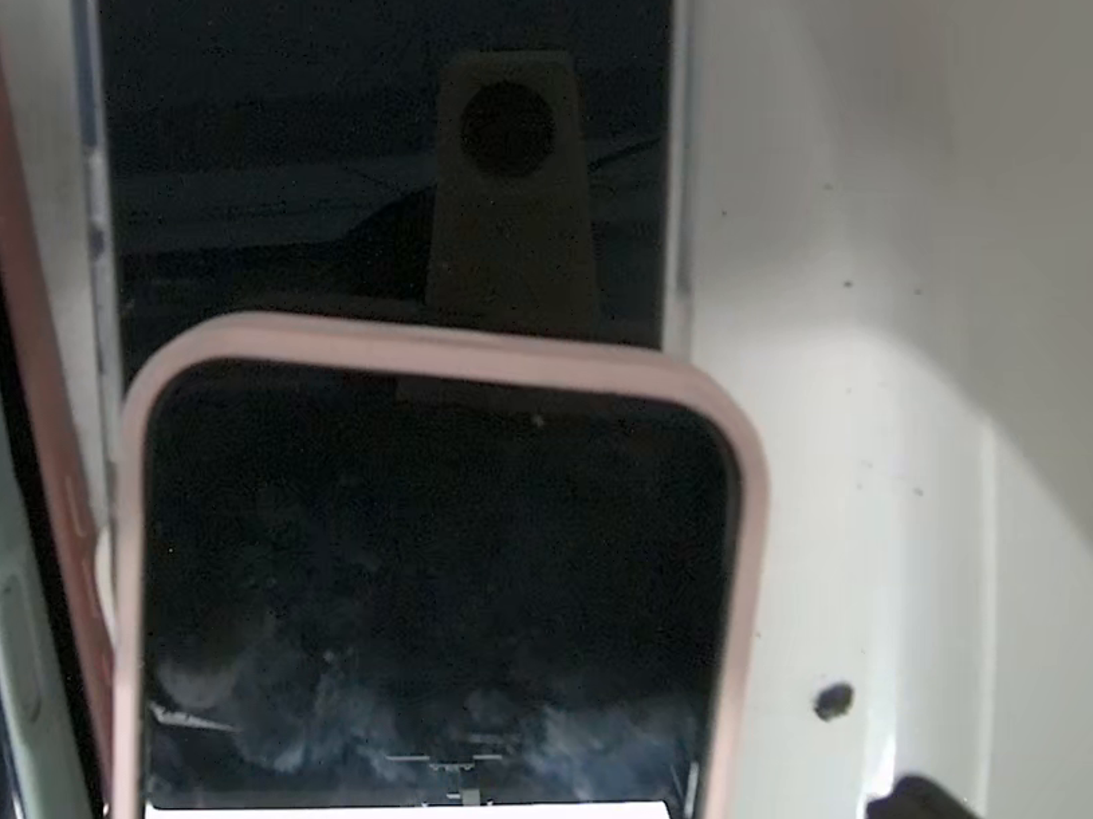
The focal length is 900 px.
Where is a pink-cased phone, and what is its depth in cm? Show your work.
Location: (425, 697)
Edge pixels: (113, 713), (739, 736)
Apparent size = √((739 − 113)² + (736 − 713)²) = 626 px
True size ≈ 7.5 cm
Depth = focal length × true size ÷ apparent size = 900 × 7.5 ÷ 626 = 10.8 cm
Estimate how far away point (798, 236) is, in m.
0.14
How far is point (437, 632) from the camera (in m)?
0.11
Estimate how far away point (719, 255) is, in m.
0.14
